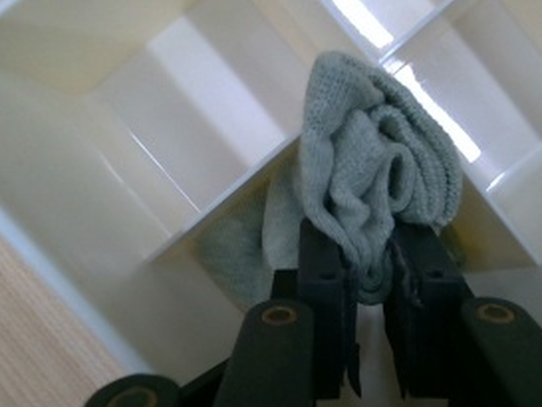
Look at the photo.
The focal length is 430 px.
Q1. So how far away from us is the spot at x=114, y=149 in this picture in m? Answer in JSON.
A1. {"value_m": 0.142}

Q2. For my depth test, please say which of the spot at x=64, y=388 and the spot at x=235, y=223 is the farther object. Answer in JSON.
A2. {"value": "spot at x=64, y=388"}

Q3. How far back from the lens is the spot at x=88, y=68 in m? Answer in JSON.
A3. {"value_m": 0.131}

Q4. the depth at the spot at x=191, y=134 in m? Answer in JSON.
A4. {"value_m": 0.140}

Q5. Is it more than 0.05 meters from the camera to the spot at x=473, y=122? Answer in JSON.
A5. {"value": true}

